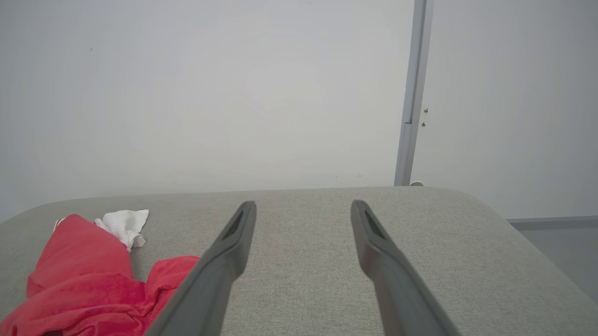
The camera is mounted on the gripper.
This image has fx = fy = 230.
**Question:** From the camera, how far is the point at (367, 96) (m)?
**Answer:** approx. 0.587 m

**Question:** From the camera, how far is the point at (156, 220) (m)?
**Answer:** approx. 0.432 m

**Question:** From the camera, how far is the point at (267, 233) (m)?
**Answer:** approx. 0.373 m

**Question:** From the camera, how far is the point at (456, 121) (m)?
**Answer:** approx. 0.666 m

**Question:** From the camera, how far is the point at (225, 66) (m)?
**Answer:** approx. 0.563 m

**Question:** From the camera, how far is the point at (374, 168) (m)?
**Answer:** approx. 0.667 m

